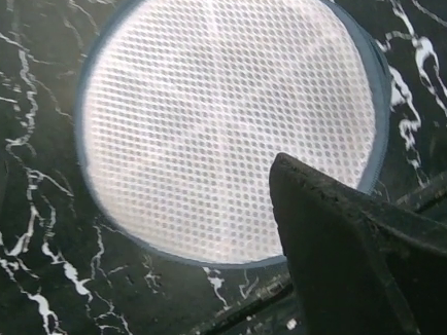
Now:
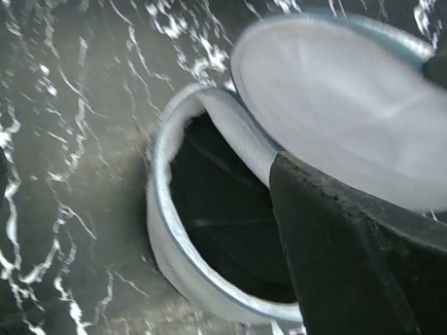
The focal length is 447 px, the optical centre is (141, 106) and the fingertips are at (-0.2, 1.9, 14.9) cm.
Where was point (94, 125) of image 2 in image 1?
[42, 76]
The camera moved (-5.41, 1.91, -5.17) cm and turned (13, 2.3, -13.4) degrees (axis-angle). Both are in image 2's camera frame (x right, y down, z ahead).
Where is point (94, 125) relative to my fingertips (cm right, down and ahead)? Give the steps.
Same point in image 1: (42, 76)
Lens distortion: small
With the camera's turn undone = (42, 76) rotated by (-13, -2.3, 13.4) degrees = (20, 153)
Shift in x = 20 - 94 = -74 px
Pixels from centre = 20 - 141 = -121 px
Depth = (focal length * move right - pixels from centre * move ahead) / shift = (447 * (-5.41) - (-121) * (-5.17)) / (-74) = (-2418.27 - 625.57) / (-74) = -3043.84 / (-74) = 41.1 cm
Right of the camera = (x - centre x) * depth / focal length = (94 - 141) * 41.1 / 447 = -4.3 cm
Down from the camera = (y - centre y) * depth / focal length = (125 - 106) * 41.1 / 447 = 1.7 cm
Offset = (right, down, depth) - fingertips = (-4.3, 1.7, 41.1) - (-0.2, 1.9, 14.9) = (-4.1, -0.2, 26.2) cm
If I closed now, would that point be between the fingertips? no
